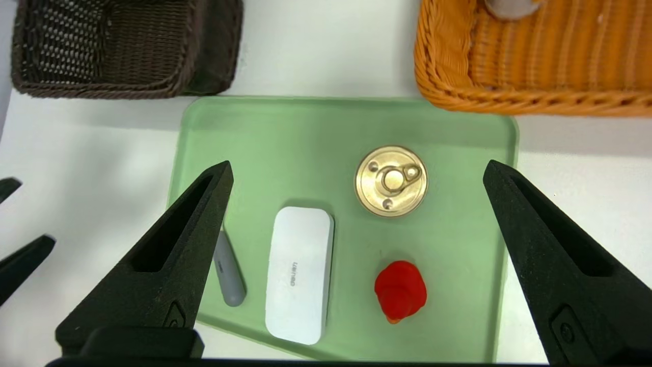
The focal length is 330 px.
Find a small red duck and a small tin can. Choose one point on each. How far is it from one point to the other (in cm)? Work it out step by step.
Small red duck: at (399, 287), depth ≈ 28.4 cm
Small tin can: at (390, 175), depth ≈ 29.5 cm
Difference across the image ≈ 9.7 cm
Depth difference = 29.5 - 28.4 = 1.1 cm
Straight-line distance = sqrt(difference across the image^2 + depth difference^2) = sqrt(9.7^2 + 1.1^2) = 9.8 cm
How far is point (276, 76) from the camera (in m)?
0.393
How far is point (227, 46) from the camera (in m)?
0.381
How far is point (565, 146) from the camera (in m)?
0.284
